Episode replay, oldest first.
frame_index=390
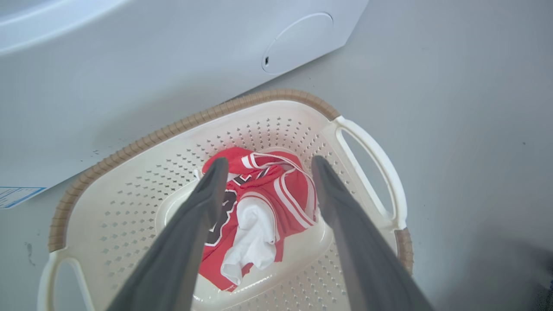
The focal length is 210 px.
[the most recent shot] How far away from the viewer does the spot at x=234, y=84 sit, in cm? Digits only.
30.4

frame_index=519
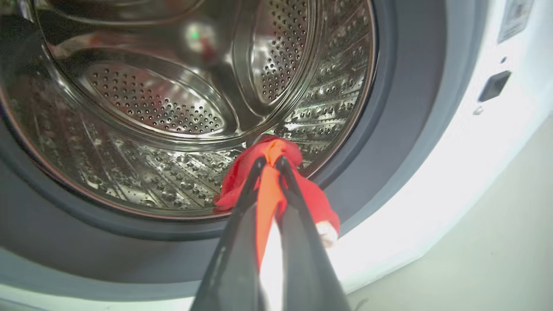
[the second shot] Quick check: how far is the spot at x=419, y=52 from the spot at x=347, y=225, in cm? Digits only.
18.5

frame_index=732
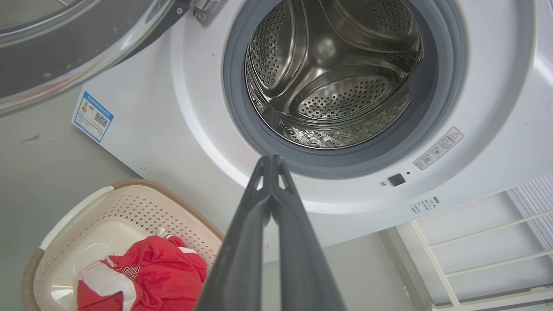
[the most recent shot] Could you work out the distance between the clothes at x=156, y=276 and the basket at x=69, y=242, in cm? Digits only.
16.4

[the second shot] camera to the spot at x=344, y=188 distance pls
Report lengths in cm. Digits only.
26.4

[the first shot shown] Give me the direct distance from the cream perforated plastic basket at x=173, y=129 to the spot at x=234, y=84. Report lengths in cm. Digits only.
12.5

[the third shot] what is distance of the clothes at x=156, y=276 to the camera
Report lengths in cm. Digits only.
36.2

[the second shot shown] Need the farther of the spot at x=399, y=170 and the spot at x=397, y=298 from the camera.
spot at x=397, y=298

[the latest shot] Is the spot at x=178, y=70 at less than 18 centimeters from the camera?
no

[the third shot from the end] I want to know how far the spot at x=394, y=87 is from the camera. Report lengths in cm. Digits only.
38.9

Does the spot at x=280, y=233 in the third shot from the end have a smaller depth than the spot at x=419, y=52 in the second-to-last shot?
no

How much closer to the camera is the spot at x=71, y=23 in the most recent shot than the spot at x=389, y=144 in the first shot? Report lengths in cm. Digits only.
19.5

